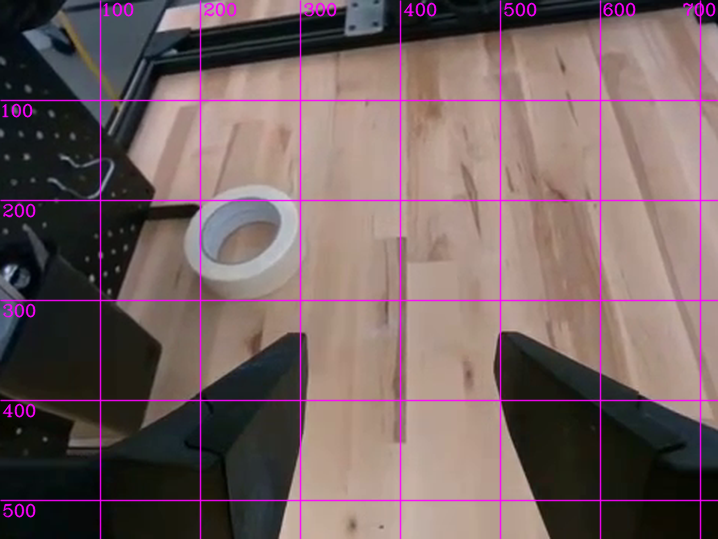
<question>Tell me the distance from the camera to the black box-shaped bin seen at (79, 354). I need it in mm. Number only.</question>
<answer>309</answer>
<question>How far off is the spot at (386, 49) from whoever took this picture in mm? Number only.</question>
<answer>654</answer>
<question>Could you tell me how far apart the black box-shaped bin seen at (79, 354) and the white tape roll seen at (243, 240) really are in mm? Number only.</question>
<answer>230</answer>
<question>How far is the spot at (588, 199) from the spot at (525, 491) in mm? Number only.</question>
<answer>276</answer>
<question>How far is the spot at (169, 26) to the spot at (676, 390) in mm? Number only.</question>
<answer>827</answer>
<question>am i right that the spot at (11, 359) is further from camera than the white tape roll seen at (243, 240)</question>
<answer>No.</answer>
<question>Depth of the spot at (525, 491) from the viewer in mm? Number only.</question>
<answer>343</answer>
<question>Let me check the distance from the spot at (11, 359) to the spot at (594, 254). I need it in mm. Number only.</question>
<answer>435</answer>
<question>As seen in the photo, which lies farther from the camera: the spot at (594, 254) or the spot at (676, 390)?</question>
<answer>spot at (594, 254)</answer>
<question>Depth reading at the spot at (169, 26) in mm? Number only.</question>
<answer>776</answer>
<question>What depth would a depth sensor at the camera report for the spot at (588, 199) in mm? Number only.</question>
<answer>469</answer>
